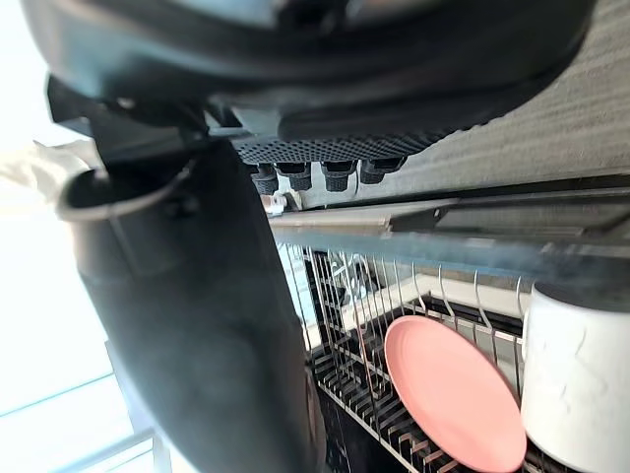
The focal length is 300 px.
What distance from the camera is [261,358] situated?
0.212ft

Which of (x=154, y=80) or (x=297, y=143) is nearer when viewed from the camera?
(x=154, y=80)

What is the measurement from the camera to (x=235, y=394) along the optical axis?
64 millimetres

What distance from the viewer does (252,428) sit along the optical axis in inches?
2.63

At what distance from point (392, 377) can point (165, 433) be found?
49.1cm

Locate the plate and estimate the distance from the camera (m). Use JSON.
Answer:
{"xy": [456, 397], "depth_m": 0.405}

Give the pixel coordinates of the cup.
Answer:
(576, 385)

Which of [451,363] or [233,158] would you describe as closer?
[233,158]

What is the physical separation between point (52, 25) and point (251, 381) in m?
0.069

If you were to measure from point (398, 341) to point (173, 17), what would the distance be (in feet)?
1.573

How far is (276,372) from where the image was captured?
0.067 m

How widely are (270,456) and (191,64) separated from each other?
3.20 inches

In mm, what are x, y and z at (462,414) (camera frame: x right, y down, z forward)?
(194, 234, 403)

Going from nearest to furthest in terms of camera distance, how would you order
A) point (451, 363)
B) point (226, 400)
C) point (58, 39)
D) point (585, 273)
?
1. point (58, 39)
2. point (226, 400)
3. point (585, 273)
4. point (451, 363)

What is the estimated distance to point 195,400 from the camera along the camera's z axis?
6.2 cm

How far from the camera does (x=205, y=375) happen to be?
6.1 centimetres

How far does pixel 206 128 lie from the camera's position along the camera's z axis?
0.185 ft

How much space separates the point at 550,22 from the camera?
45mm

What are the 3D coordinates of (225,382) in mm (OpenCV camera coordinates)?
(-19, 30, 63)
